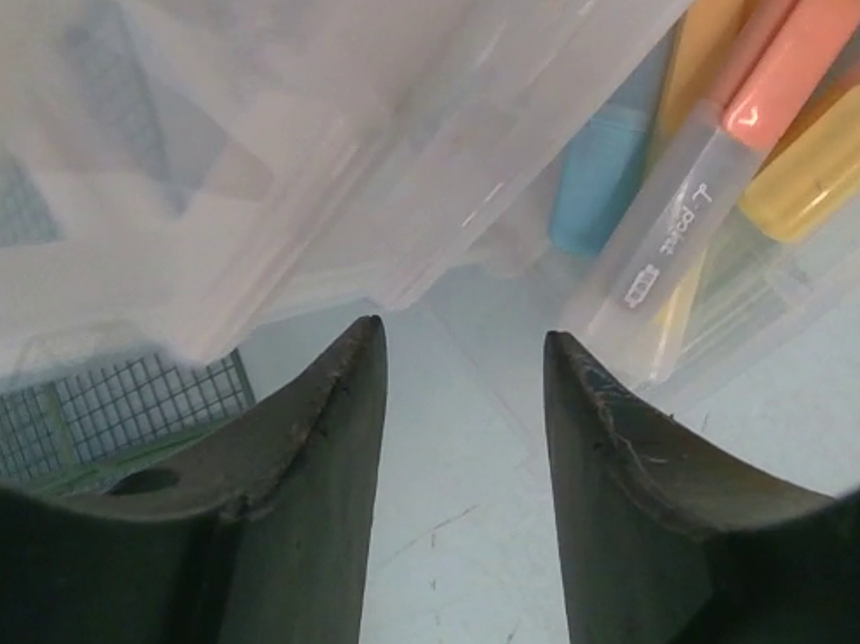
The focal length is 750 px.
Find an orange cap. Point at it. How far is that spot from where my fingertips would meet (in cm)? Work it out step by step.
Where the fingertips would meet: at (460, 344), depth ≈ 14.9 cm
Orange cap: at (810, 13), depth ≈ 17.7 cm
Ahead = object depth - fingertip depth = 17.7 - 14.9 = 2.8 cm
Right of the fingertips ≈ 8.3 cm
Down from the fingertips ≈ -7.5 cm
Straight-line distance = sqrt(ahead^2 + right^2 + down^2) = sqrt(2.8^2 + 8.3^2 + (-7.5)^2) = 11.5 cm
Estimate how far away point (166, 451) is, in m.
0.39
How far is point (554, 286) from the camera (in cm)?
26.5
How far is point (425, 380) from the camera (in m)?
0.30
